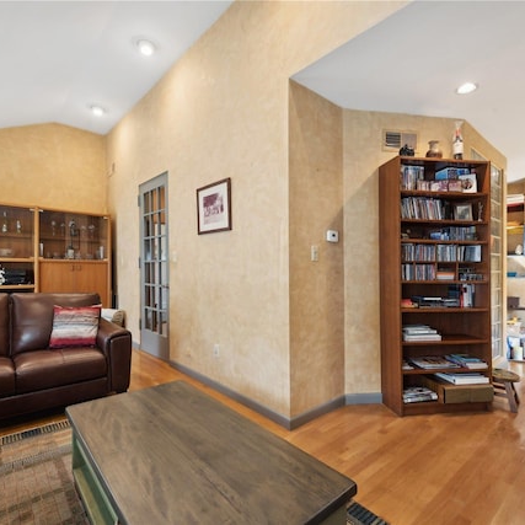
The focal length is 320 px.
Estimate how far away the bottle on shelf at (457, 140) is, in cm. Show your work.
Opposite edges: (457, 121), (457, 159)
True size ≈ 33.9 cm
Size in the image = 159 - 121 = 38 px
Distance = focal length * true size / size in the image = 320 * 33.9 / 38 = 285.5 cm
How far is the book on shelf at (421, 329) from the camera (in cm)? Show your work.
Opposite edges: (402, 329), (436, 329)
True size ≈ 28.9 cm
Size in the image = 436 - 402 = 34 px
Distance = focal length * true size / size in the image = 320 * 28.9 / 34 = 272.0 cm
